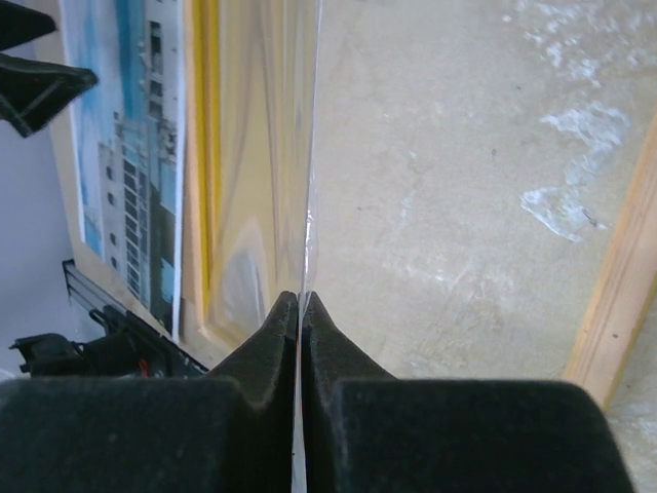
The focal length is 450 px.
[request] I need the actual distance from the spot at pixel <635, 391> to the spot at pixel <288, 72>, not the on-screen one. Round it.
[reply] approx. 26 cm
[request] How far apart are the spot at pixel <516, 168> and the spot at pixel <63, 214> in real space, point to point? Round it.
[reply] approx. 79 cm
[request] How much distance separates the camera from the spot at pixel <644, 275>? Round it.
[reply] approx. 19 cm
[request] Which sits in front relative to the camera, the spot at pixel <288, 72> or the spot at pixel <63, 214>?
[reply] the spot at pixel <288, 72>
[request] what is distance of the spot at pixel <417, 93> to the camera
Round it.
[reply] approx. 25 cm
